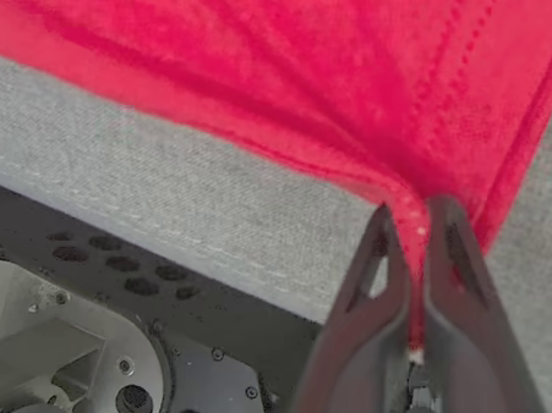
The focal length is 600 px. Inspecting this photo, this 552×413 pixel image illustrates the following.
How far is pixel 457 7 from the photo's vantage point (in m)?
0.093

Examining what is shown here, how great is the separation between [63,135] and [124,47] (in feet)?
0.110

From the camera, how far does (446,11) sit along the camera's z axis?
0.094m

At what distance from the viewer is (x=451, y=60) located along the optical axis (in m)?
0.096

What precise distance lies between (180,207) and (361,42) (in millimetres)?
59

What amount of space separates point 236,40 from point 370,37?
26 mm

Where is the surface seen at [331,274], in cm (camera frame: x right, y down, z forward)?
(1.2, 1.4, 12.9)

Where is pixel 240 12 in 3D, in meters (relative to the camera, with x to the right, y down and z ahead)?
(-0.007, -0.035, 0.111)

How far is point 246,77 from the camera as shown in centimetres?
11.4

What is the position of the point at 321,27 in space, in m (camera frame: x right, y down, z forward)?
(0.008, -0.031, 0.105)

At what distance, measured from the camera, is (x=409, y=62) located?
0.099 m

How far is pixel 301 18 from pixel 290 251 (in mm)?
50

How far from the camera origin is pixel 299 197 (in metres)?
0.126

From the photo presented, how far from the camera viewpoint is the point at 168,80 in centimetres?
12.3

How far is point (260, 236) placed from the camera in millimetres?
134

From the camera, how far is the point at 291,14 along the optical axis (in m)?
0.107
